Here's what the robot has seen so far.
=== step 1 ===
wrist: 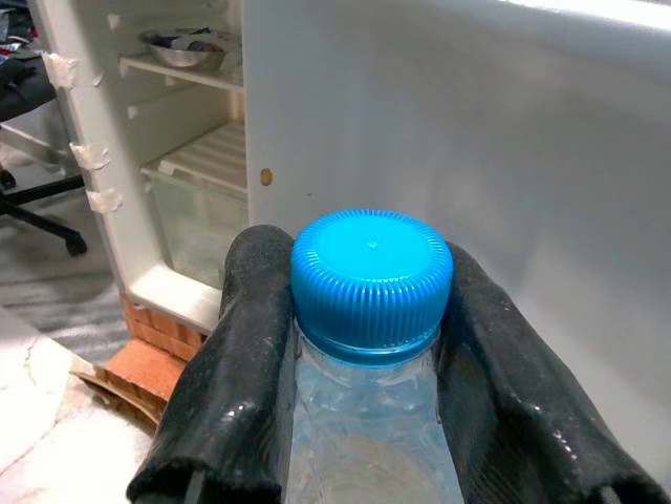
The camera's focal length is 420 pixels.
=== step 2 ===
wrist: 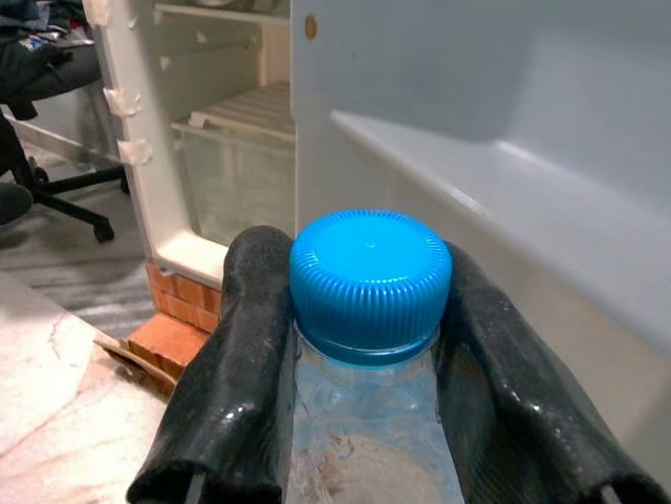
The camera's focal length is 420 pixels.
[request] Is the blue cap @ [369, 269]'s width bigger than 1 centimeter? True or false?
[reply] True
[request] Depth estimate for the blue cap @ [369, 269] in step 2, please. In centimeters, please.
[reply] 6.9
